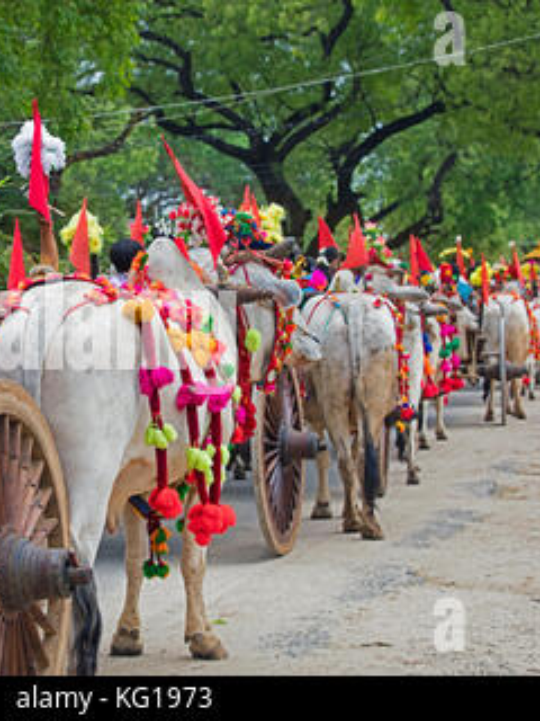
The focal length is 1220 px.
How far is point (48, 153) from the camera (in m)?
5.84
